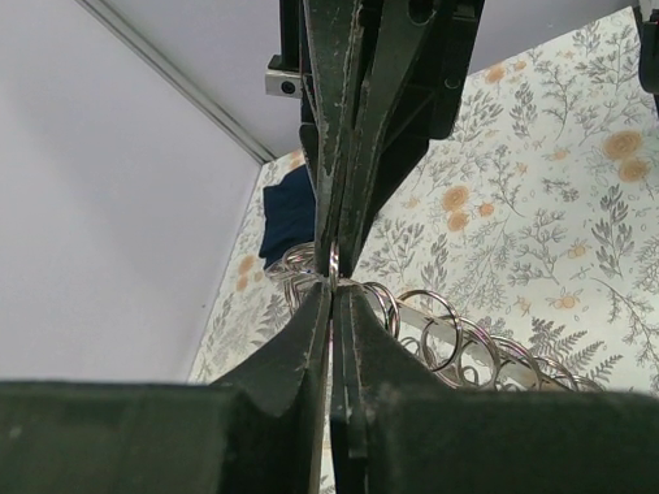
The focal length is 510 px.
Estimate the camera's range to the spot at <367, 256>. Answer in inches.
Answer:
27.8 inches
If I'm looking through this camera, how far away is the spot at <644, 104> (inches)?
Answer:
21.6 inches
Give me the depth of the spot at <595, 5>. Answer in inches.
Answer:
27.8 inches
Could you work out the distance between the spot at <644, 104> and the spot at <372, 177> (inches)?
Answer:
21.5 inches
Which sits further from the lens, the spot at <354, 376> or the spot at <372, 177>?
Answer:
The spot at <372, 177>
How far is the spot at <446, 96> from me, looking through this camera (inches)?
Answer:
7.3 inches
